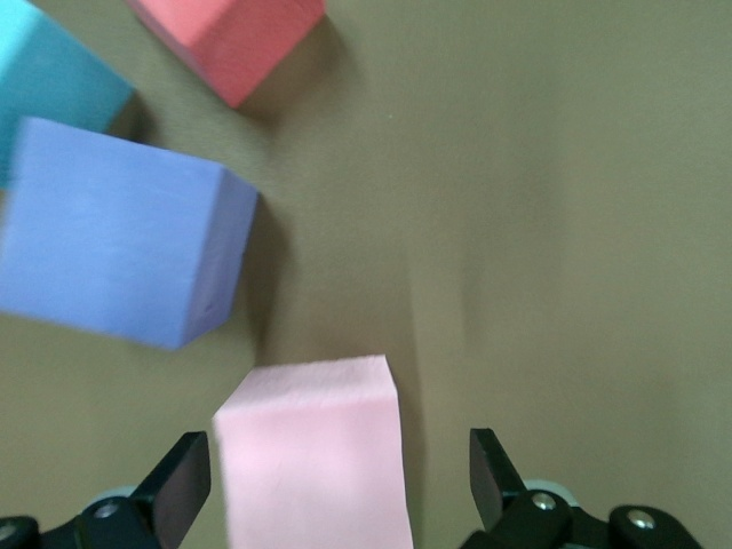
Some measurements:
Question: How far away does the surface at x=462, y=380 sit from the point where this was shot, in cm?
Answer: 20.0

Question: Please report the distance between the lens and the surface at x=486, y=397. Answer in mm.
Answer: 201

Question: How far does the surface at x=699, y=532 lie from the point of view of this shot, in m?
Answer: 0.210

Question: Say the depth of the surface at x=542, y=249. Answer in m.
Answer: 0.198

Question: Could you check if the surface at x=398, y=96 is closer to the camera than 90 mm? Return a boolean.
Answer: false

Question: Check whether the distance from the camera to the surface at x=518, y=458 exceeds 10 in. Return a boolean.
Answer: false

